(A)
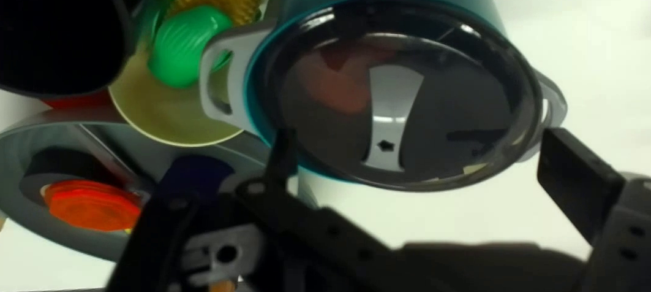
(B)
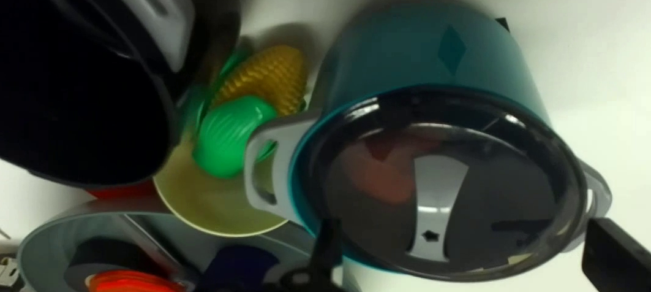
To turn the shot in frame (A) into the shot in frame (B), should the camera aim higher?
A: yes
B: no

A: yes

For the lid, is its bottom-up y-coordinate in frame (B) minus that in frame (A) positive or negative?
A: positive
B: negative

B: negative

